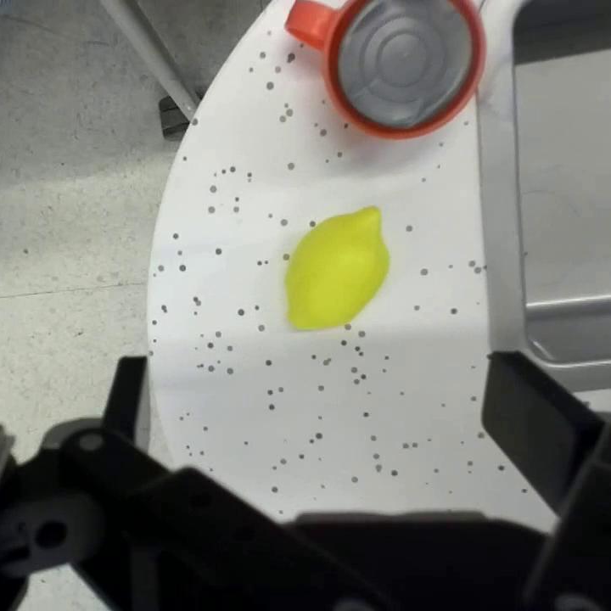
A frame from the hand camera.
(1) What is the distance between the camera and the lemon (millimetres)?
Solution: 258 millimeters
(2) Find the true width of the lemon. [millimetres]
Solution: 44 millimeters
